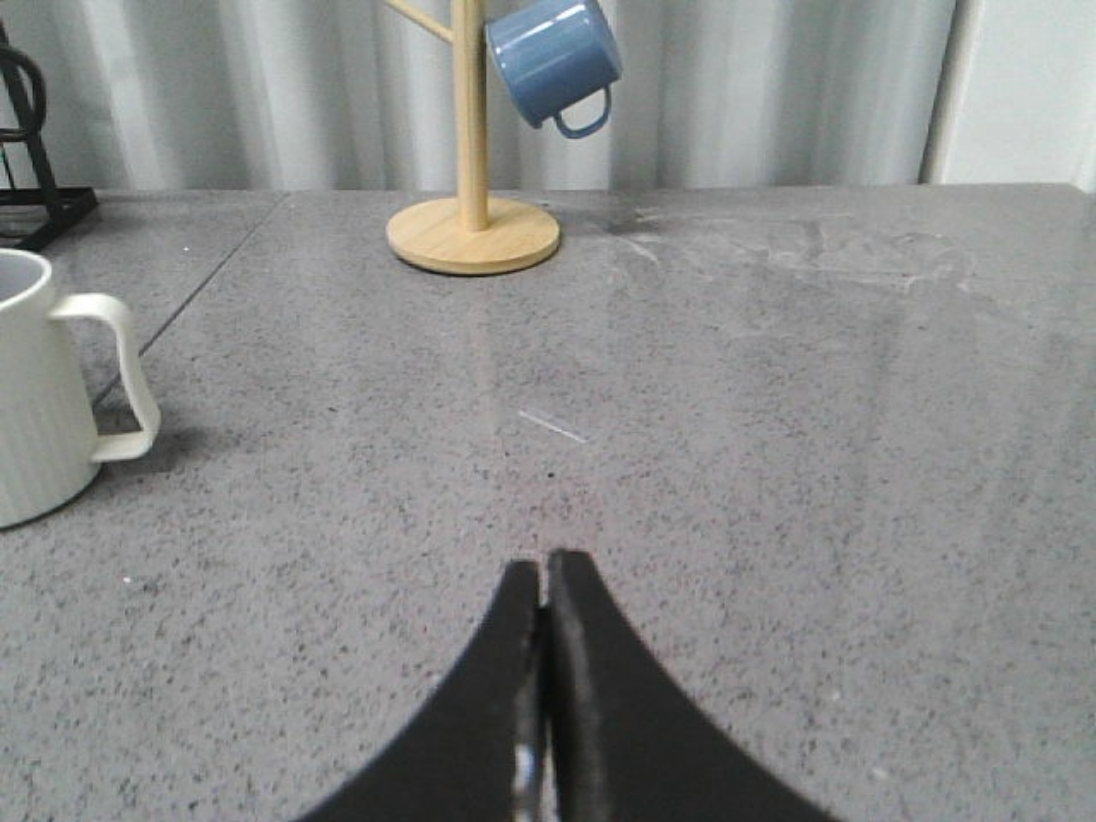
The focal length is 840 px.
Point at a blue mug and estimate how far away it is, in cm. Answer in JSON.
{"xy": [553, 50], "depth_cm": 52.7}
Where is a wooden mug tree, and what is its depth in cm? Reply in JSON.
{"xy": [473, 232], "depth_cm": 60.8}
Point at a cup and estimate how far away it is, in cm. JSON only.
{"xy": [55, 449], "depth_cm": 35.2}
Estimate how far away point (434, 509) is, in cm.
35.9
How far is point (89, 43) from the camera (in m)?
0.699
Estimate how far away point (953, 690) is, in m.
0.278
